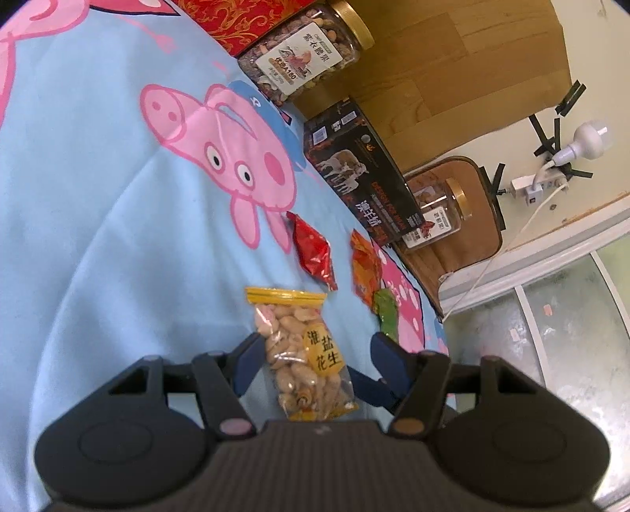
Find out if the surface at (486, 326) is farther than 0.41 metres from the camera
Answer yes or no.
Yes
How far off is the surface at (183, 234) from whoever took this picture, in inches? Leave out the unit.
5.4
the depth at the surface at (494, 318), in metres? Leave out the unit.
0.696
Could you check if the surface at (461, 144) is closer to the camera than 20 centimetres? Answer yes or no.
No
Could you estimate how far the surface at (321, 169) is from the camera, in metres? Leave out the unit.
0.344
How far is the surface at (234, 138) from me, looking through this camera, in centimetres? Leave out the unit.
20.9
